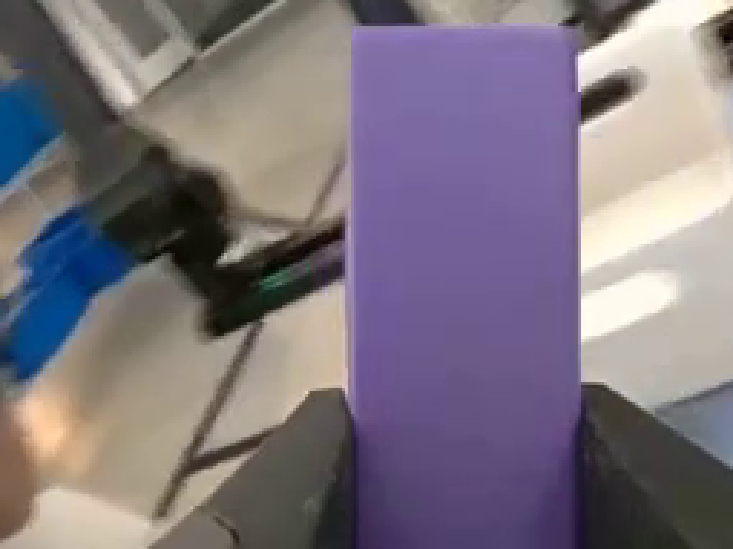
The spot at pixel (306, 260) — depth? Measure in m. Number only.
0.729
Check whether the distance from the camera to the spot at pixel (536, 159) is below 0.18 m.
Yes
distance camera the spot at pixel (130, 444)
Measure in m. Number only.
2.918
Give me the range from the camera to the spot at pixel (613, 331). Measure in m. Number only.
0.358
